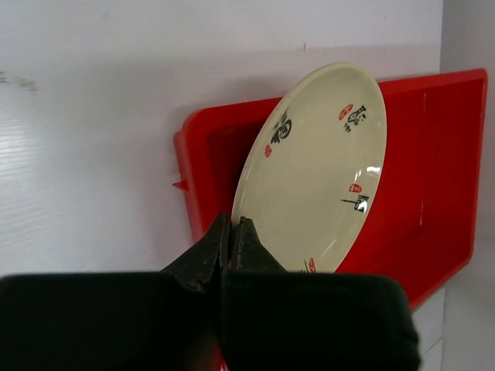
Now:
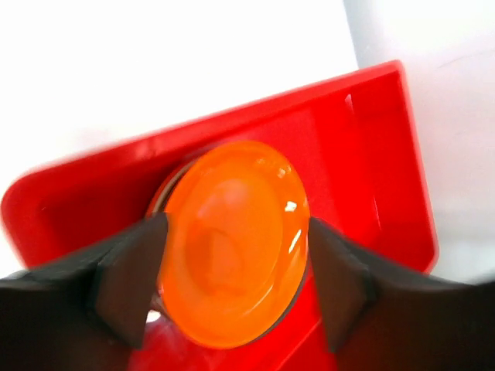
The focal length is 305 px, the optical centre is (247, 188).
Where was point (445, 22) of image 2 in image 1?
out of view
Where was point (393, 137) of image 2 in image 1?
[458, 142]
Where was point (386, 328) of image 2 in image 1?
on the gripper
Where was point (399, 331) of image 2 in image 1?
on the gripper
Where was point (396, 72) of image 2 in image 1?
[481, 80]
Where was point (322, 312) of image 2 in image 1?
on the gripper
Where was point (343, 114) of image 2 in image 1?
[416, 110]
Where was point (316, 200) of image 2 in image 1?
hidden
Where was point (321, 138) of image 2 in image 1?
[390, 129]
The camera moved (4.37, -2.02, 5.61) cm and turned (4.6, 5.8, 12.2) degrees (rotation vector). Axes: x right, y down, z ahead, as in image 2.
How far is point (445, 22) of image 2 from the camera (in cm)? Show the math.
Same point in image 1: out of view, so can't triangulate
Estimated depth ≈ 41.1 cm
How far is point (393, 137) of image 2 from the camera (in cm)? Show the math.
Same point in image 1: (458, 142)
Lens distortion: small
Without the rotation = (458, 142) rotated by (-4.6, -5.8, -12.2) degrees = (402, 131)
Disparity in x = 402 − 393 = 9 px, too small to triangulate
Estimated depth ≈ 41.8 cm
